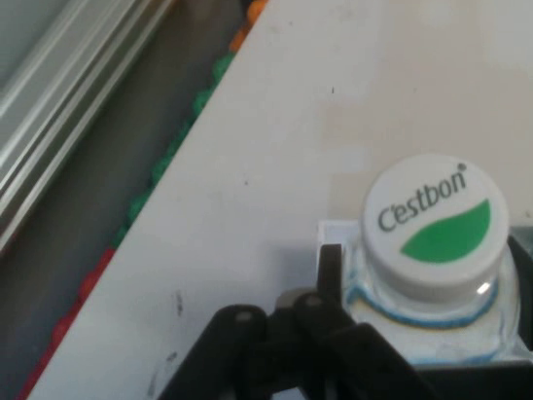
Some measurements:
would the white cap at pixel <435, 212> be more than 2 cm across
yes
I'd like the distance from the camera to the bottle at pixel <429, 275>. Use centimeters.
about 13.7 cm
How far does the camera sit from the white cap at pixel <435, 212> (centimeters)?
about 14.5 cm
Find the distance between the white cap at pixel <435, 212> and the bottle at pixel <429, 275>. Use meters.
about 0.016 m
